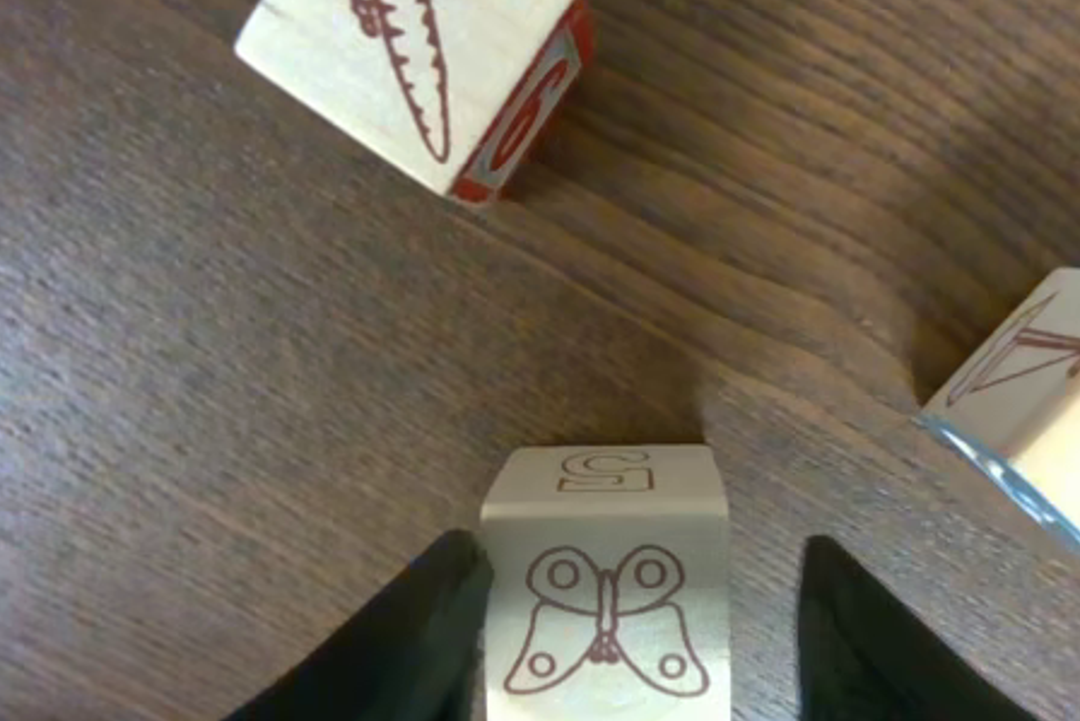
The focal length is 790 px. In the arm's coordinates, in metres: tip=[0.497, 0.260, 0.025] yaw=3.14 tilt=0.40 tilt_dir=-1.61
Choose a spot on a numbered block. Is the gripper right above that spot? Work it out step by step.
Numbered block: at (606, 514)
Where the gripper would land: (632, 574)
Gap right in the picture ≈ -0.003 m
Gap up in the picture ≈ 0.008 m
Picture right, in the arm's axes = (cos(yaw), sin(yaw)) = (cos(3.14), sin(3.14)) = (-1.000, 0.002)
Picture up, in the arm's axes = (-sin(yaw), cos(yaw)) = (-0.002, -1.000)
Move = gap right × picture right + gap up × picture up = -0.003 × (-1.000, 0.002) + 0.008 × (-0.002, -1.000) = (0.003, -0.008) m
New position = tip + move = (0.497, 0.260) + (0.003, -0.008) = (0.500, 0.252) m
Distance to move = √(0.003² + (-0.008)²) = 0.009 m
Lined up (within 0.02 m)? 0.009 < 0.02, so yes
